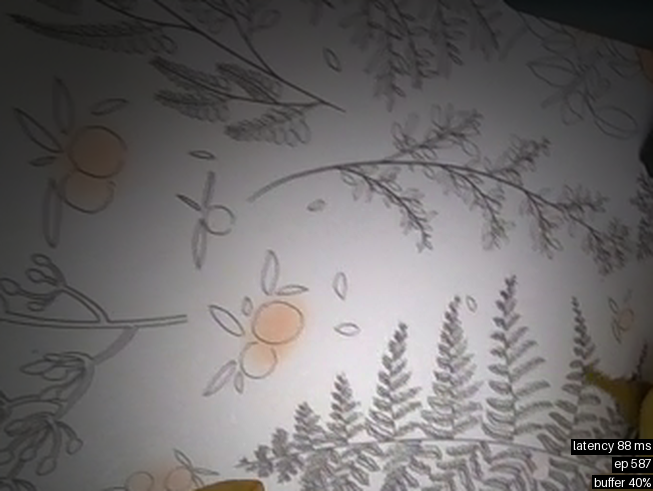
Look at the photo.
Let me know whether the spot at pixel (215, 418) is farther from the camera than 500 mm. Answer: Nope
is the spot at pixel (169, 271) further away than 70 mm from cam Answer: Yep
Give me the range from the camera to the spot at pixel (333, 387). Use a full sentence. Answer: The scene depth at the spot at pixel (333, 387) is 197 mm.
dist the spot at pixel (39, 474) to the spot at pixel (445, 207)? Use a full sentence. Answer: The 3D distance between the spot at pixel (39, 474) and the spot at pixel (445, 207) comes to 113 mm.
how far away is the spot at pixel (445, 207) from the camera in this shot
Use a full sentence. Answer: From the viewpoint of this photo, the spot at pixel (445, 207) is 197 mm away.
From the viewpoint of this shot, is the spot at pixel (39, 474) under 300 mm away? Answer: Yep
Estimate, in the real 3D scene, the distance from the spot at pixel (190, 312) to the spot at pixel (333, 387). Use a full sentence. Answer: The spot at pixel (190, 312) and the spot at pixel (333, 387) sit about 45 mm from each other.
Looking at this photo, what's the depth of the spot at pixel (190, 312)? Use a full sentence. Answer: The spot at pixel (190, 312) has a depth from the camera of 174 mm.
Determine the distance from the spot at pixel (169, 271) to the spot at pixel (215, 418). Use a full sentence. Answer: As the crow flies, the spot at pixel (169, 271) to the spot at pixel (215, 418) is 39 mm.
